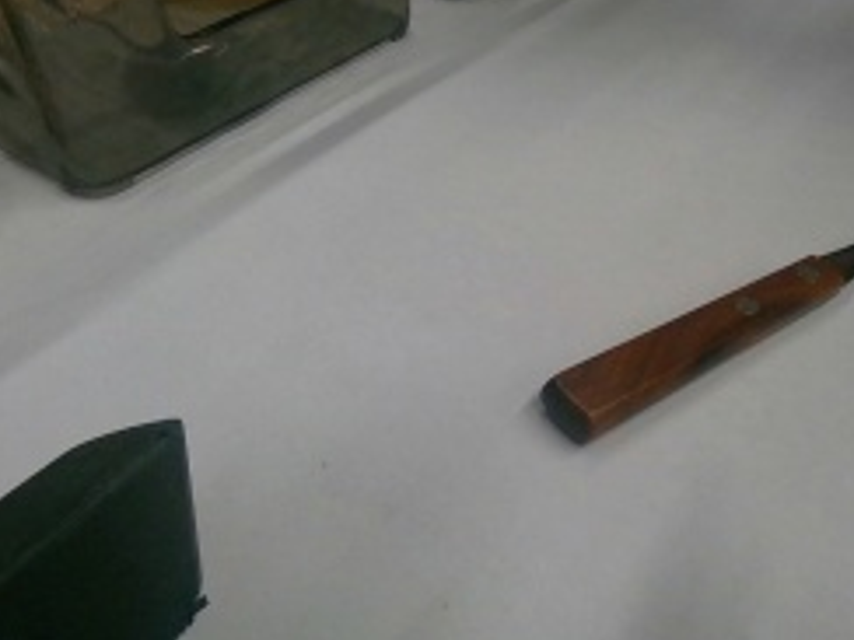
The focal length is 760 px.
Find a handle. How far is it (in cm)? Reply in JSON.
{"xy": [600, 389], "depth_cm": 16.9}
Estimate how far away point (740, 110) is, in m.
0.283
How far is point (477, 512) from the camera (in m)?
0.155
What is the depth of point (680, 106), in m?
0.280
